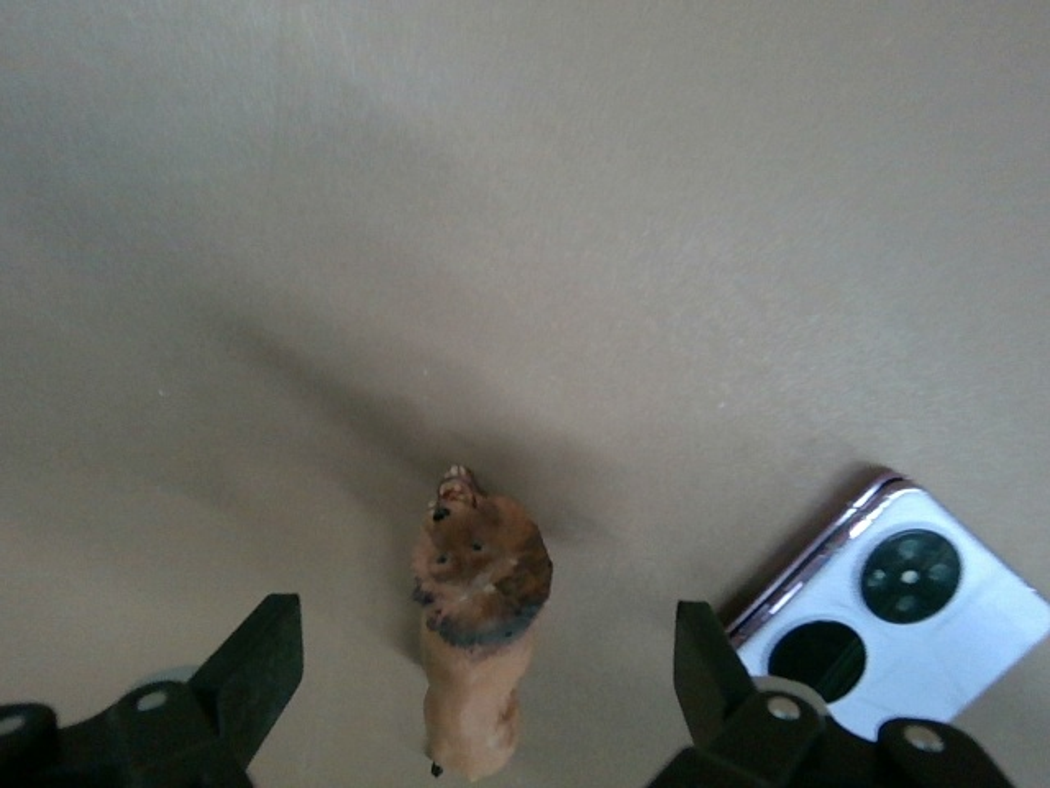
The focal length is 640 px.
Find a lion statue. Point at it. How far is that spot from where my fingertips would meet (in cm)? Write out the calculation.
Where the fingertips would meet: pixel (490, 641), depth ≈ 16.4 cm
Lion statue: pixel (478, 631), depth ≈ 15.1 cm
Forward = object depth − fingertip depth = 15.1 − 16.4 = -1.3 cm
Right of the fingertips ≈ -0.2 cm
Down from the fingertips ≈ -0.7 cm
Straight-line distance = √(forward² + right² + down²) = √((-1.3)² + (-0.2)² + (-0.7)²) = 1.5 cm
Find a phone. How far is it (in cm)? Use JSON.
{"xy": [894, 600], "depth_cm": 19.4}
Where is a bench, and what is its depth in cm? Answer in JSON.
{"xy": [525, 197], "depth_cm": 18.2}
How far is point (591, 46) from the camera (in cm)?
17.4
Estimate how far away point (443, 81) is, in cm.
17.5
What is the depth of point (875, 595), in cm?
19.3
